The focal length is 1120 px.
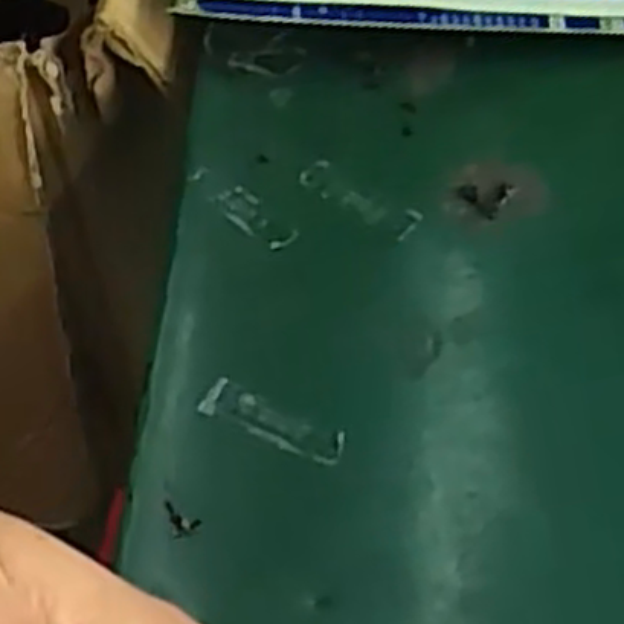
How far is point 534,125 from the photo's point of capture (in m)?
0.311

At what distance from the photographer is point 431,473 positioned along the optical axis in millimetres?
261

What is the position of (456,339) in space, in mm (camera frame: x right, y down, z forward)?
(35, 7, 281)

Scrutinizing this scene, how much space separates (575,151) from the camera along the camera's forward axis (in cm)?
30.8

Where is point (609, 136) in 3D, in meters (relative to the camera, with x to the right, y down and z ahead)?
(0.079, -0.047, 0.310)

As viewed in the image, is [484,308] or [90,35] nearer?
[484,308]

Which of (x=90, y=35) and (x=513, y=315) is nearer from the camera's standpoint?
(x=513, y=315)

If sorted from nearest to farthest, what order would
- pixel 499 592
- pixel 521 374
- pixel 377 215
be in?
pixel 499 592, pixel 521 374, pixel 377 215

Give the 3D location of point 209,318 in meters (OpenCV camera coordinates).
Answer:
(-0.026, 0.002, 0.284)

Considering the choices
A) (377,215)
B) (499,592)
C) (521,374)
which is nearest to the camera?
(499,592)

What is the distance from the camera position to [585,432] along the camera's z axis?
26.8 cm

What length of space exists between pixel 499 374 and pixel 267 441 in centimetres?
5.8

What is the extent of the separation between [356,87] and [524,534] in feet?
0.458

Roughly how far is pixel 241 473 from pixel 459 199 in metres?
0.096

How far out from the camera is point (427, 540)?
25.2 centimetres

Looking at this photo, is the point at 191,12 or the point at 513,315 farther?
the point at 191,12

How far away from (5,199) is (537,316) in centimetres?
16.0

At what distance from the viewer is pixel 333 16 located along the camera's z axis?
0.327 metres

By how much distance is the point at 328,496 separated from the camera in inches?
10.20

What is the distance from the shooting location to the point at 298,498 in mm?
259

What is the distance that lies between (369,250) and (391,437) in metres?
0.055

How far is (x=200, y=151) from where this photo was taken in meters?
0.312
